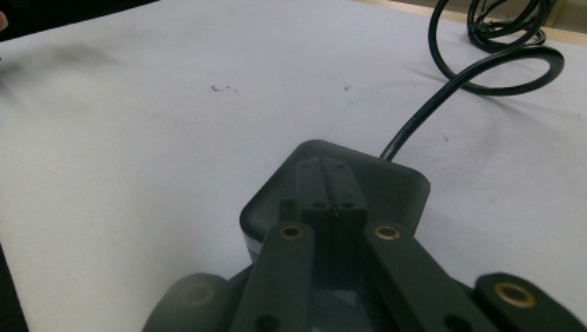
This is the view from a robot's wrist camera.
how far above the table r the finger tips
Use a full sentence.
The tool tip's height over the table is 2.6 inches.

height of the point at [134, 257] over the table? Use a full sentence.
Measured up from the table, the point at [134, 257] is at 0.0 inches.

